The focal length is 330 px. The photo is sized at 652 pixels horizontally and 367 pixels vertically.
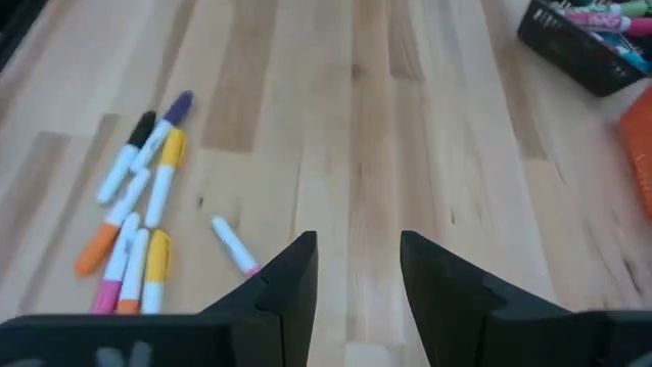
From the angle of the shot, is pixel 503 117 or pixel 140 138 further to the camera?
pixel 503 117

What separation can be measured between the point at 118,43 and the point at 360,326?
350 mm

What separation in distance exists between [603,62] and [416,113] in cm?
21.3

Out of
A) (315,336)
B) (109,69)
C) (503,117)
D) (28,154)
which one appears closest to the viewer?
(315,336)

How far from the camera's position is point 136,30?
0.34 metres

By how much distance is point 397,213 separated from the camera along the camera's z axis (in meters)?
0.29

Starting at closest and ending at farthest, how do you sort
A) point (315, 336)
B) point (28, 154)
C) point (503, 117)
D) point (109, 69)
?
point (315, 336)
point (28, 154)
point (109, 69)
point (503, 117)

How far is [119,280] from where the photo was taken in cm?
22.5

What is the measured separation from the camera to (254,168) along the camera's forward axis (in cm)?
28.9

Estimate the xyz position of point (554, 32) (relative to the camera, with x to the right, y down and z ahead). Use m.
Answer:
(0.262, -0.173, 0.376)

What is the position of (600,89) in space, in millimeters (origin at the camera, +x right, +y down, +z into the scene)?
(310, -106, 371)

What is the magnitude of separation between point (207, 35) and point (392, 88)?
204 mm

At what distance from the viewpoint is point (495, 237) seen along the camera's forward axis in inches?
11.35

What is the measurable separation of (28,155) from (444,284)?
0.33m

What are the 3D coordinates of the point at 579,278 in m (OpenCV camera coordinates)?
(0.218, 0.081, 0.281)

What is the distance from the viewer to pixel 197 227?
10.17 inches

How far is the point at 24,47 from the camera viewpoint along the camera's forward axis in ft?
1.03

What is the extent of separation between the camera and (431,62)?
0.38 meters

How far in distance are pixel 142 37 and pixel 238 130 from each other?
0.15 metres

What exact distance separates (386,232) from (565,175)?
203mm

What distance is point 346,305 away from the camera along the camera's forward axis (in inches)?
9.72

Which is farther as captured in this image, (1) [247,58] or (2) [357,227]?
(1) [247,58]

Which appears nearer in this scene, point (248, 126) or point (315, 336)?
point (315, 336)
